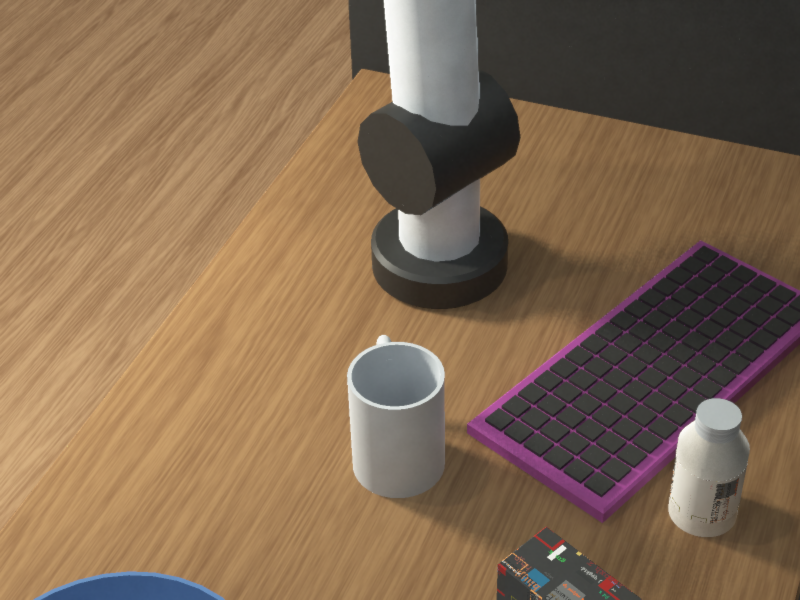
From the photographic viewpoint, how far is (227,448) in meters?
1.100

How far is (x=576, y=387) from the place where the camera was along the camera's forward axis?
1.117m

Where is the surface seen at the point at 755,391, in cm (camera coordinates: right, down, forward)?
(27.7, 7.1, 113.4)

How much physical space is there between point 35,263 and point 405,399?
57.49 inches

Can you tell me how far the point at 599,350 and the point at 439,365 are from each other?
17.5 centimetres

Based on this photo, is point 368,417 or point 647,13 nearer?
point 368,417

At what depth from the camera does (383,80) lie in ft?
4.868

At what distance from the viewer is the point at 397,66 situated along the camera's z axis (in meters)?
1.106

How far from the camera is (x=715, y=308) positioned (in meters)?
1.184

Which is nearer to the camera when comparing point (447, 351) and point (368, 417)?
point (368, 417)

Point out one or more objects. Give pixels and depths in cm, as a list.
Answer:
- bottle (709,470): 98.1 cm

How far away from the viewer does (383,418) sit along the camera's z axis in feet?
3.301

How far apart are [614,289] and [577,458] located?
21.5 cm

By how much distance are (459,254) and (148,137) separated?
157.6 centimetres

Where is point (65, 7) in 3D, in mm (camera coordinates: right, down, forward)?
(-701, -613, 3045)

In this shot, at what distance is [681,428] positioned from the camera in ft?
3.563

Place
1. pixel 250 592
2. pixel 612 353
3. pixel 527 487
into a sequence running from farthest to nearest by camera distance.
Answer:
pixel 612 353 → pixel 527 487 → pixel 250 592

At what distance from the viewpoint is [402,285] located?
1205 mm
